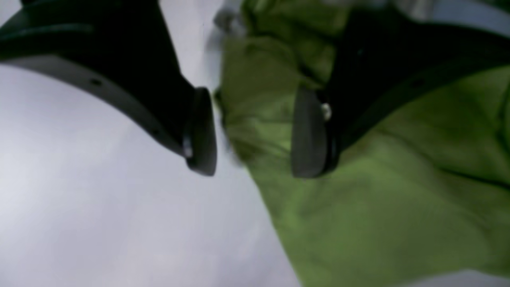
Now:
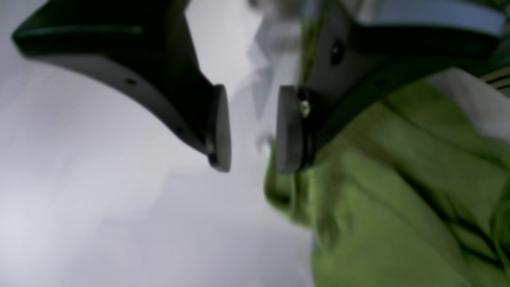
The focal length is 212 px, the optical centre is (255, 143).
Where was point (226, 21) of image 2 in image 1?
out of view
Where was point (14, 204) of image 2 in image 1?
out of view
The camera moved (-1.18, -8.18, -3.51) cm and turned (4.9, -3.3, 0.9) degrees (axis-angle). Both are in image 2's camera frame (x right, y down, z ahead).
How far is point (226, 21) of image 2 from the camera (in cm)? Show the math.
In image 1: out of view, so can't triangulate
Depth by eye ~ 18.0 cm
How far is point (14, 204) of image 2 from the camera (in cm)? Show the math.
In image 1: out of view, so can't triangulate
Depth by eye ~ 14.9 cm
